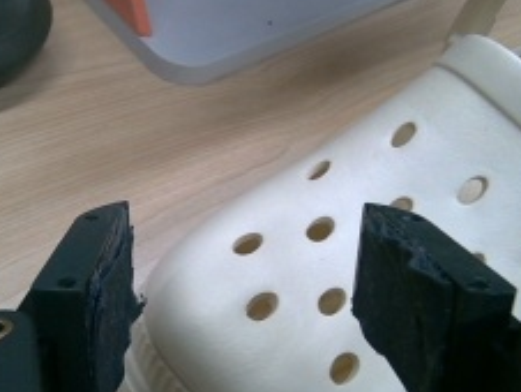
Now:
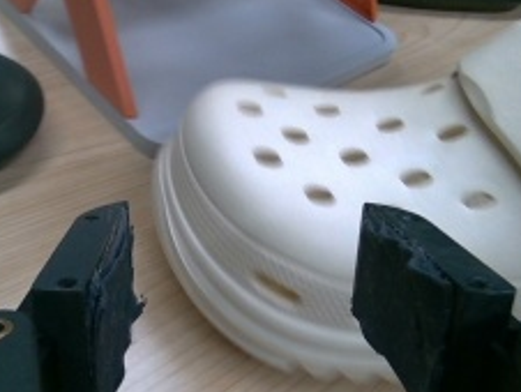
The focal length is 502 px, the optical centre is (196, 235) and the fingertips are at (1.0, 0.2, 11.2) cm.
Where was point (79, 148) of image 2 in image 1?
[89, 67]
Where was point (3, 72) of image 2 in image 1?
out of view
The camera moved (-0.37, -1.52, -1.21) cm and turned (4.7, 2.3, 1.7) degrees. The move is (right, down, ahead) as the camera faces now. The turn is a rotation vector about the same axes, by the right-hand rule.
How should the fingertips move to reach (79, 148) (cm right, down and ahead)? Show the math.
In image 1: (89, 67)
Lens distortion: small
With the camera's turn undone = (89, 67) rotated by (-4.7, -2.3, -1.7) degrees = (66, 114)
Parallax in y = 114 - 148 = -34 px
Pixels from centre = 114 - 235 = -121 px
Depth = (focal length · move down - pixels from centre · move ahead) / parallax = (502 · (-1.52) - (-121) · (-1.21)) / (-34) = (-763.04 - 146.41) / (-34) = -909.45 / (-34) = 26.7 cm
Right of the camera = (x - centre x) · depth / focal length = (79 - 196) · 26.7 / 502 = -6.2 cm
Down from the camera = (y - centre y) · depth / focal length = (148 - 235) · 26.7 / 502 = -4.6 cm
Offset = (right, down, depth) - fingertips = (-6.2, -4.6, 26.7) - (1.0, 0.2, 11.2) = (-7.2, -4.8, 15.5) cm
Between the fingers? no
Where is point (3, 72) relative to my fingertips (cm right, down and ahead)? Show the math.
In image 1: out of view, so can't triangulate
Depth by eye ≈ 24.3 cm
Right of the camera = (x - centre x) · depth / focal length = (3 - 196) · 24.3 / 502 = -9.3 cm
Down from the camera = (y - centre y) · depth / focal length = (72 - 235) · 24.3 / 502 = -7.9 cm
Offset = (right, down, depth) - fingertips = (-9.3, -7.9, 24.3) - (1.0, 0.2, 11.2) = (-10.3, -8.1, 13.1) cm
Between the fingers? no
